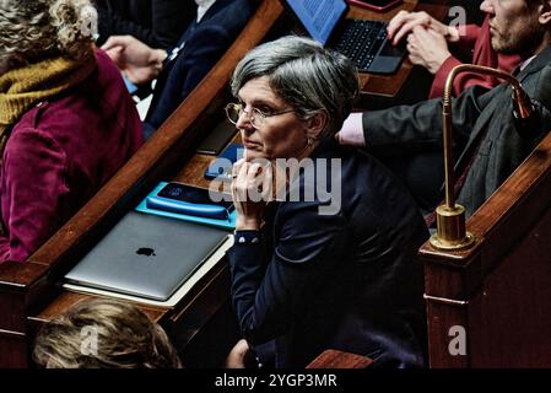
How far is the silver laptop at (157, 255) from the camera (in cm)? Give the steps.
Opposite edges: (65, 278), (228, 232)
Physical size parallel to the image plane ≈ 40.5 cm
Size in pixels = √((228 − 65)² + (278 − 232)²) = 169 px
Focal length ≈ 2980 px
Depth = focal length × physical size / size in pixels = 2980 × 40.5 / 169 = 714.1 cm
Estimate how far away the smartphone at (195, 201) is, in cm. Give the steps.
Opposite edges: (147, 197), (231, 211)
Physical size parallel to the image plane ≈ 21.4 cm
Size in pixels = √((231 − 147)² + (211 − 197)²) = 85 px
Depth = focal length × physical size / size in pixels = 2980 × 21.4 / 85 = 750.3 cm
